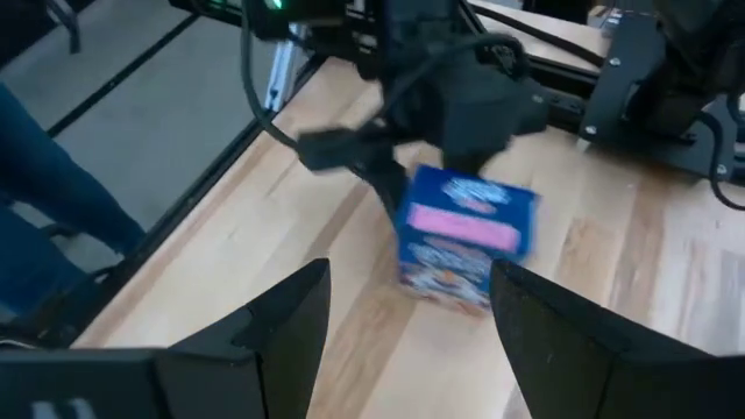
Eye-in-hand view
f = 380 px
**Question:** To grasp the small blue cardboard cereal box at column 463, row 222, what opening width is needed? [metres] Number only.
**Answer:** 0.074

